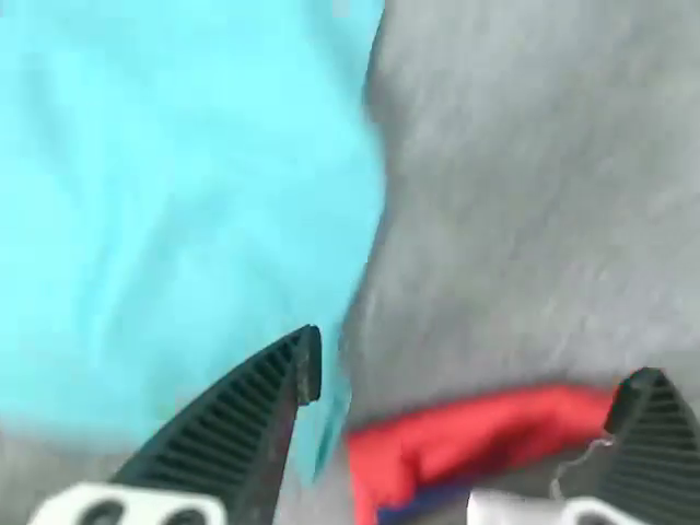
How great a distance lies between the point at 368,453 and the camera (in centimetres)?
23.4

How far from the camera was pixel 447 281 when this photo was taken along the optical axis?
23.1cm

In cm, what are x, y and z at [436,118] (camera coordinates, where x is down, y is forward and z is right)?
(-6.1, 20.7, 3.2)

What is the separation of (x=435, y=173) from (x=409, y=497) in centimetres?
15.5

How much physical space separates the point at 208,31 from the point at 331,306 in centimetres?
12.2

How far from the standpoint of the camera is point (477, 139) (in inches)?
8.38

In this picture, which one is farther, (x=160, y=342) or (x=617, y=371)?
(x=617, y=371)

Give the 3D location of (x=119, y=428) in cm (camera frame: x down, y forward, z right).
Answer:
(7.5, 22.6, -11.0)

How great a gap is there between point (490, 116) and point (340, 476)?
0.620 feet

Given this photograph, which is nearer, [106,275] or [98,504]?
[98,504]

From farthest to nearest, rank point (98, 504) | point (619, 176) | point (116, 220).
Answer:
1. point (619, 176)
2. point (116, 220)
3. point (98, 504)

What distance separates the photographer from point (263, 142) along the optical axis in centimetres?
20.0

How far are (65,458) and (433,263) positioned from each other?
0.191m

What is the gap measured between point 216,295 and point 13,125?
0.099 meters

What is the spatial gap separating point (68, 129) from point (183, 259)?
65 millimetres

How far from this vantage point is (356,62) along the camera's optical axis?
7.70 inches

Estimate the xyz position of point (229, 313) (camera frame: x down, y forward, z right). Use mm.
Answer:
(22, 219, -58)

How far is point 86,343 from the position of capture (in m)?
0.213

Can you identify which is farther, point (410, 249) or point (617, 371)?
point (617, 371)

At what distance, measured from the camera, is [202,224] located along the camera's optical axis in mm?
206

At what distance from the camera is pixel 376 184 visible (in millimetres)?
212

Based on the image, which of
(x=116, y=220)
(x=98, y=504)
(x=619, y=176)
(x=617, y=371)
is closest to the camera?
(x=98, y=504)

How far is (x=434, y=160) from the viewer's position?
0.213 m
